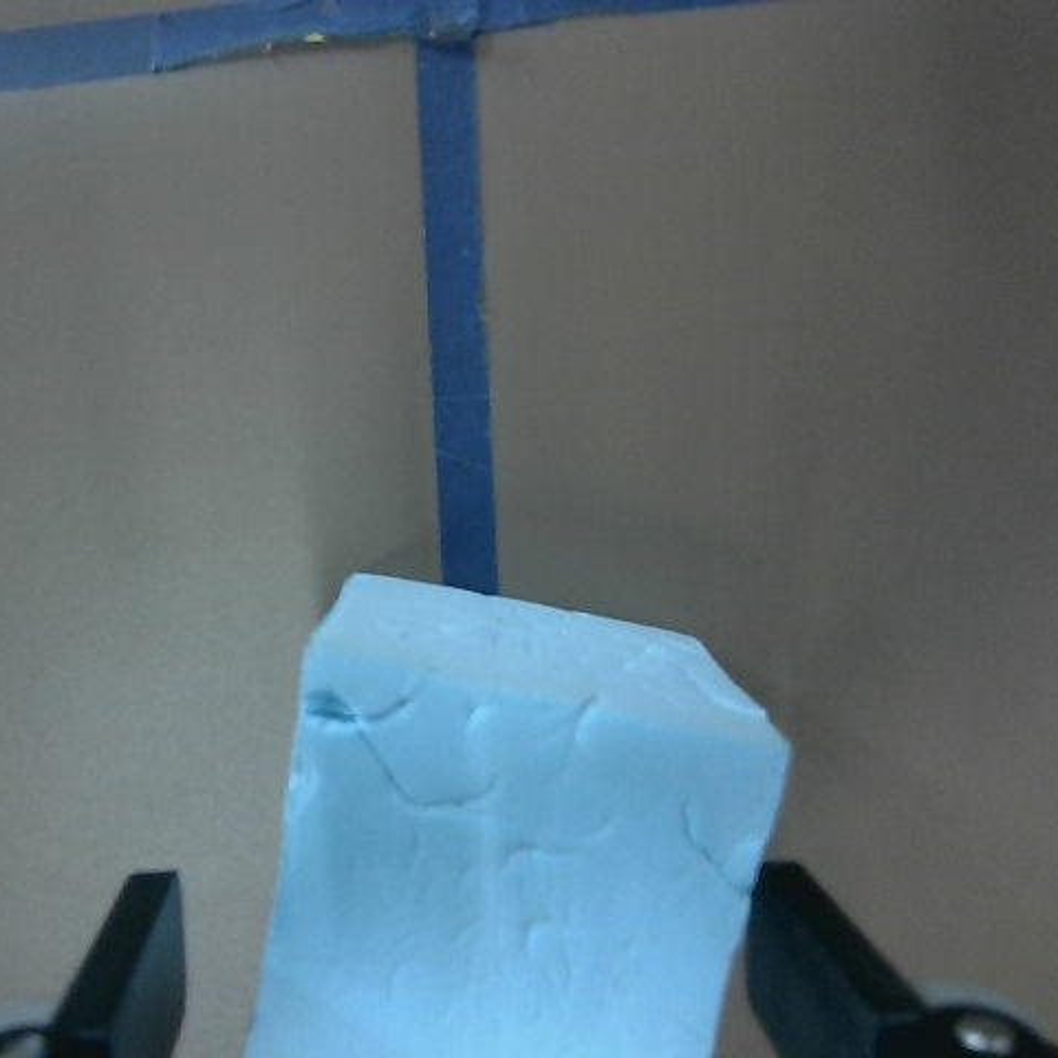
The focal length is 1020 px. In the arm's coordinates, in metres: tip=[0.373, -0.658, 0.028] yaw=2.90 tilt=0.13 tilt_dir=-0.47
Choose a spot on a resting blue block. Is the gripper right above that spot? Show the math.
Resting blue block: pixel (534, 799)
Spot straight below the gripper: (461, 905)
Error right in the image ≈ 0.010 m
Error up in the image ≈ 0.029 m
Image right, in the arm's axes = (cos(yaw), sin(yaw)) = (cos(2.90), sin(2.90)) = (-0.971, 0.239)
Image up, in the arm's axes = (-sin(yaw), cos(yaw)) = (-0.239, -0.971)
Move = error right * image right + error up * image up = 0.010 * (-0.971, 0.239) + 0.029 * (-0.239, -0.971) = (-0.017, -0.026) m
Goal = tip + move = (0.373, -0.658) + (-0.017, -0.026) = (0.356, -0.684) m
Length of the move = sqrt((-0.017)^2 + (-0.026)^2) = 0.031 m
Lined up (within 0.02 m)? 0.031 >= 0.02, so no
